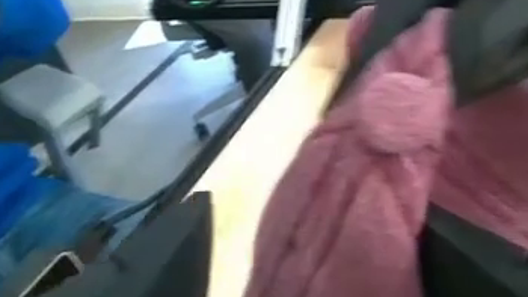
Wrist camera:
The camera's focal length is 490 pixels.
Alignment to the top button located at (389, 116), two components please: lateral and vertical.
1.4 cm right, then 2.5 cm up

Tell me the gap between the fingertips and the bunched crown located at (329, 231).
1.9 cm

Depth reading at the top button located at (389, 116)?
9.2 cm

